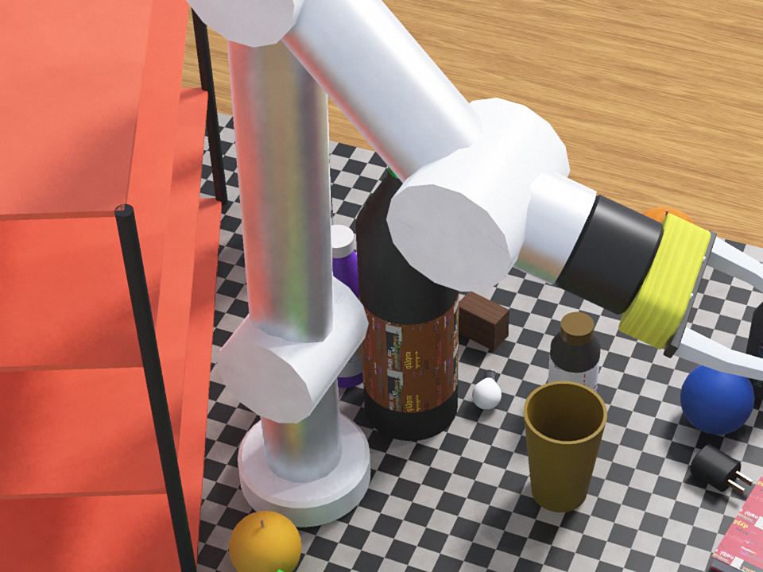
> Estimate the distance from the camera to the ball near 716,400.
1.51 meters.
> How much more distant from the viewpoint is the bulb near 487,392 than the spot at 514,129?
0.45 meters.
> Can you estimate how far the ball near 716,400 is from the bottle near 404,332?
0.29 meters.
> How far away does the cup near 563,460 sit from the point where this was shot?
1.43 meters.
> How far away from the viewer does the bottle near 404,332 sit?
1.46 meters.
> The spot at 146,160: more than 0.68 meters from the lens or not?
Yes.
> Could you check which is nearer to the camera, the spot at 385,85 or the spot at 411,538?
The spot at 385,85.
